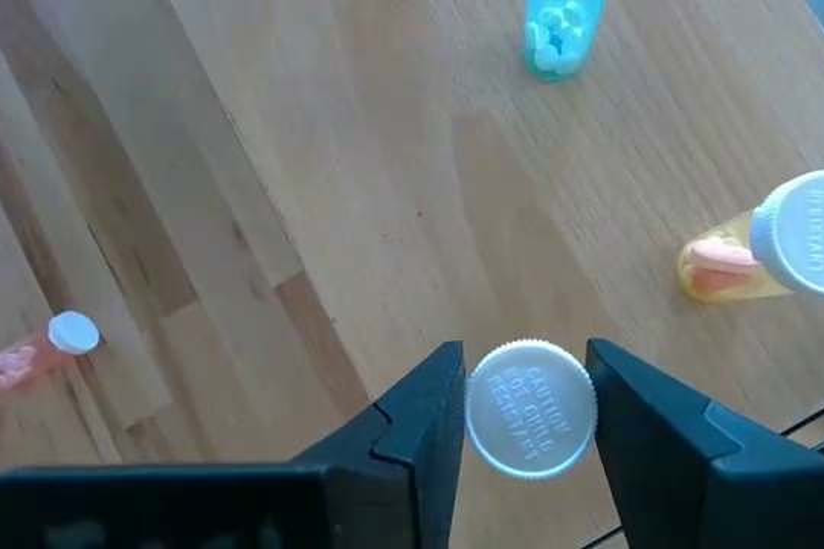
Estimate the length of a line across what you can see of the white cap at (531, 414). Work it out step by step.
Physical size ~ 2.6 cm
Opposite edges: (531, 340), (531, 479)
Apparent size = 479 - 340 = 139 px
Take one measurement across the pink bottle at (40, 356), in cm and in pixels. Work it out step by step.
Physical size ~ 2.4 cm
Opposite edges: (29, 337), (47, 369)
Apparent size = sqrt((47 - 29)**2 + (369 - 337)**2) = 37 px
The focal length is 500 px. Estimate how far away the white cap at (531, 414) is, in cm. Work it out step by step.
Distance from the camera = focal length * physical size / apparent size = 500 * 2.6 / 139 = 9.4 cm
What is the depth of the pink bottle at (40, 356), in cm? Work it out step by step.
Distance from the camera = focal length * physical size / apparent size = 500 * 2.4 / 37 = 32.4 cm
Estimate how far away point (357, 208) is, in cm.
16.7
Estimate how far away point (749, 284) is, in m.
0.136
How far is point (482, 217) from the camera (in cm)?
16.5
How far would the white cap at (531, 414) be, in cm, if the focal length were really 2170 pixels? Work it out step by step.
Distance from the camera = focal length * physical size / apparent size = 2170 * 2.6 / 139 = 40.6 cm
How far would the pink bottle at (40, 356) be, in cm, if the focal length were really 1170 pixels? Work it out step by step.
Distance from the camera = focal length * physical size / apparent size = 1170 * 2.4 / 37 = 75.9 cm
